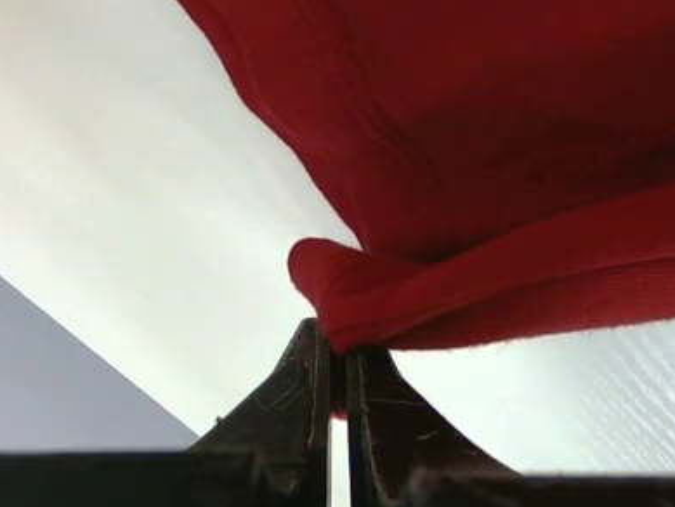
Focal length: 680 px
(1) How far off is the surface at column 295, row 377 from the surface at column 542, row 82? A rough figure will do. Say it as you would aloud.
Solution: seven centimetres
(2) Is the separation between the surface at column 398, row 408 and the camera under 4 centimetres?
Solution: no
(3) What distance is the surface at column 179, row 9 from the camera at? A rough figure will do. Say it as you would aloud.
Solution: fifteen centimetres
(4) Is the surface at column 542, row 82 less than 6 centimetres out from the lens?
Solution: no
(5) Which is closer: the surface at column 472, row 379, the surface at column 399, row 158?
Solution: the surface at column 399, row 158
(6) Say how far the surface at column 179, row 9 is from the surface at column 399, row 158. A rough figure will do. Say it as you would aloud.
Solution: six centimetres
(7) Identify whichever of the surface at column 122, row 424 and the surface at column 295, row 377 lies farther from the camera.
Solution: the surface at column 122, row 424
